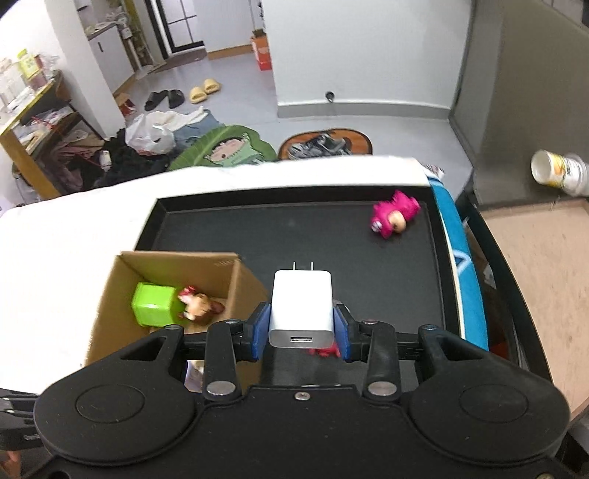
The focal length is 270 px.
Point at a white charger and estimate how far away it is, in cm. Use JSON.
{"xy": [301, 307], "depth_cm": 13.1}
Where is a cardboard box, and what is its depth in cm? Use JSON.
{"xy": [110, 295], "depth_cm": 24.3}
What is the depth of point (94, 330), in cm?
21.4
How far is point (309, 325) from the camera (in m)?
0.124
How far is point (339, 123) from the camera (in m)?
1.269
